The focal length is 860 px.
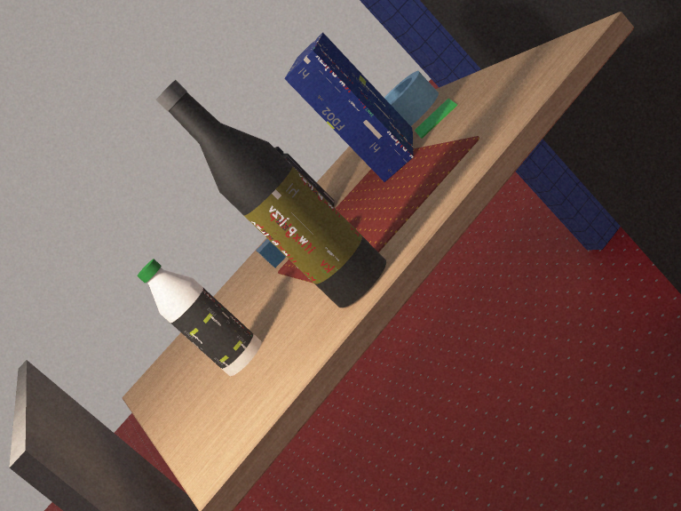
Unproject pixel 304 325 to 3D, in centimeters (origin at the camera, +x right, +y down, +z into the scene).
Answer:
(-4.2, 8.4, 103.0)

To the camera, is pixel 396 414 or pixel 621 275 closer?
pixel 621 275

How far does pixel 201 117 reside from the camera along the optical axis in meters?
0.903

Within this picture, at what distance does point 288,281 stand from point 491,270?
1.780 meters

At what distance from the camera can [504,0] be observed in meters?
1.559

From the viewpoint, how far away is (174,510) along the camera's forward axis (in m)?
1.227

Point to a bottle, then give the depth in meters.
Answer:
[201, 318], 1.071 meters

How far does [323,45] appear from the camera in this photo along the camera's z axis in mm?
1253

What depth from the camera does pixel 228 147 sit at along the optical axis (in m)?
0.903

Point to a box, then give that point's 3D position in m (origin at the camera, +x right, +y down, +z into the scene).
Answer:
(352,107), at (0.017, -0.207, 1.203)

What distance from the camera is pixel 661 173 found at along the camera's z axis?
1.648 meters

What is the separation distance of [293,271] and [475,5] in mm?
698

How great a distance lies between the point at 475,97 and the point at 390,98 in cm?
27.3

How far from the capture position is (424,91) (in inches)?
55.04

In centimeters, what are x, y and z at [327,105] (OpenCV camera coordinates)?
(-1.9, -20.9, 120.5)

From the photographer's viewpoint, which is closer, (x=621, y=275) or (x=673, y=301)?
(x=673, y=301)

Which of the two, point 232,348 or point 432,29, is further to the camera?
point 432,29

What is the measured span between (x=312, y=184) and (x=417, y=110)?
0.208 meters

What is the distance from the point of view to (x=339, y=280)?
939mm
